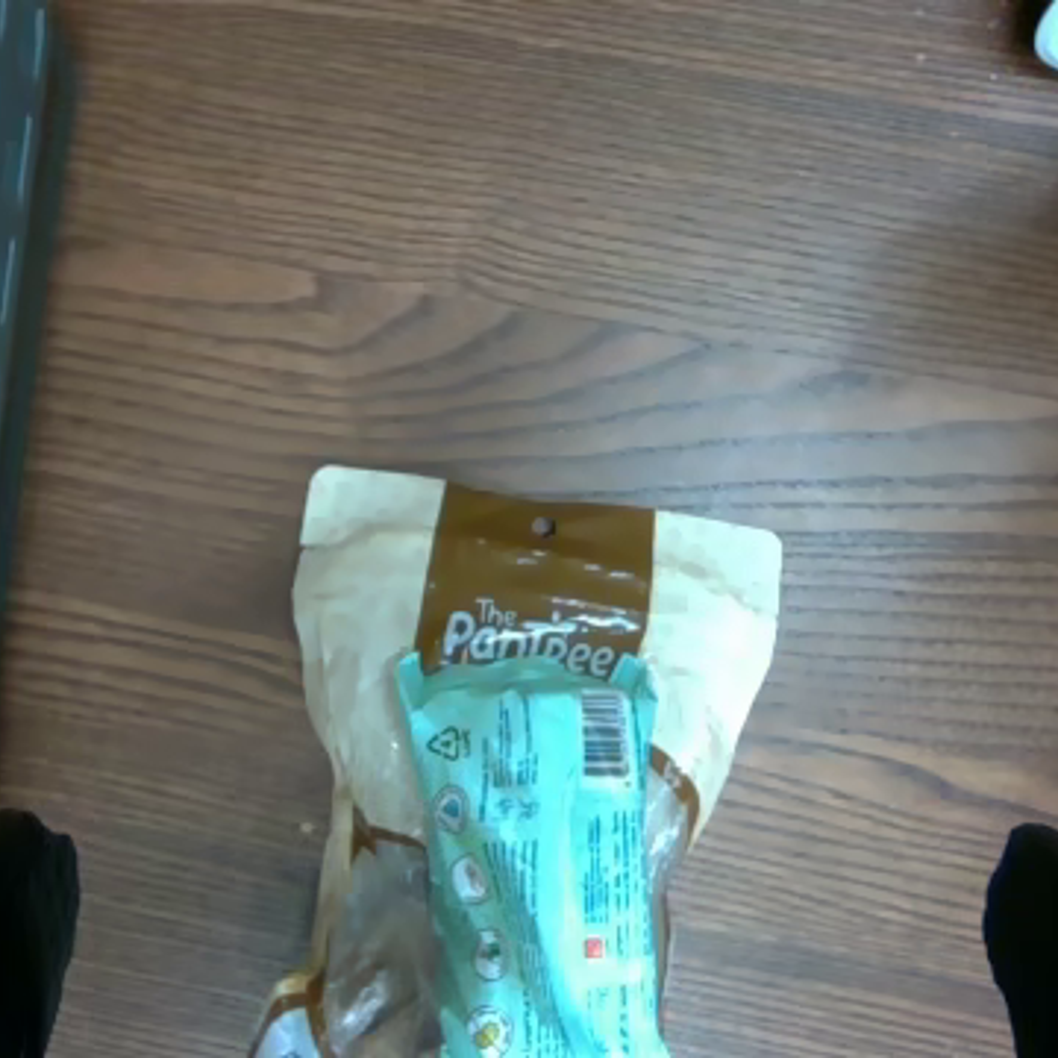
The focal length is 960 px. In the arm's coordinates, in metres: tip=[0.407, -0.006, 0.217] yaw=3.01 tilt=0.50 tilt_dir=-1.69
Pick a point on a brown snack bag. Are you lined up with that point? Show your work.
Brown snack bag: pixel (548, 589)
Spot straight below the gripper: (520, 674)
Gap right in the image ≈ 0.008 m
Gap up in the image ≈ 0.023 m
Image right, in the arm's axes = (cos(yaw), sin(yaw)) = (cos(3.01), sin(3.01)) = (-0.991, 0.131)
Image up, in the arm's axes = (-sin(yaw), cos(yaw)) = (-0.131, -0.991)
Move = gap right × image right + gap up × image up = 0.008 × (-0.991, 0.131) + 0.023 × (-0.131, -0.991) = (-0.011, -0.022) m
Target = tip + move = (0.407, -0.006) + (-0.011, -0.022) = (0.396, -0.028) m
Length of the move = √((-0.011)² + (-0.022)²) = 0.025 m
Lined up (within 0.02 m)? 0.025 ≥ 0.02, so no
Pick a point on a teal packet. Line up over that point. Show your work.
Teal packet: pixel (562, 853)
Spot straight below the gripper: (520, 674)
Gap right in the image ≈ 0.012 m
Gap up in the image ≈ -0.049 m
Image right, in the arm's axes = (cos(yaw), sin(yaw)) = (cos(3.01), sin(3.01)) = (-0.991, 0.131)
Image up, in the arm's axes = (-sin(yaw), cos(yaw)) = (-0.131, -0.991)
Move = gap right × image right + gap up × image up = 0.012 × (-0.991, 0.131) + (-0.049) × (-0.131, -0.991) = (-0.005, 0.050) m
Target = tip + move = (0.407, -0.006) + (-0.005, 0.050) = (0.402, 0.044) m
Length of the move = √((-0.005)² + 0.050²) = 0.050 m
Lined up already (within 0.02 m)? 0.050 ≥ 0.02, so no
